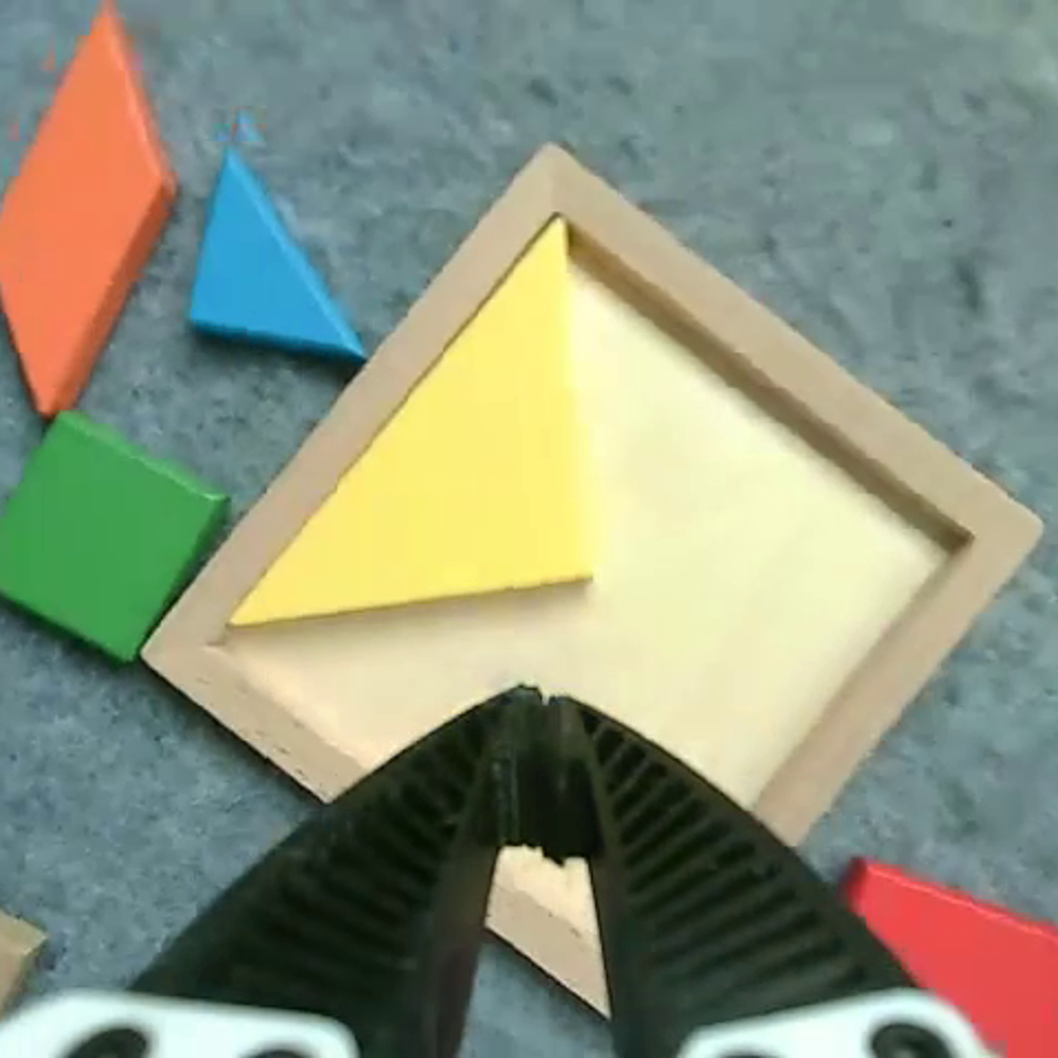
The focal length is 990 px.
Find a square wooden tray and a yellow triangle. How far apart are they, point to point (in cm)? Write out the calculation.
Square wooden tray: pixel (783, 364), depth ~ 18.4 cm
Yellow triangle: pixel (463, 474), depth ~ 18.3 cm
Gap across the image ~ 6.3 cm
Depth gap = 18.4 - 18.3 = 0.1 cm
Distance = sqrt(gap across the image**2 + depth gap**2) = sqrt(6.3**2 + 0.1**2) = 6.3 cm
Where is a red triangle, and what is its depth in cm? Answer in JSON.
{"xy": [1003, 973], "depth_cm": 18.2}
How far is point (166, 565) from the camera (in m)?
0.181
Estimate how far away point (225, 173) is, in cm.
18.4
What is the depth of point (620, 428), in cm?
19.0
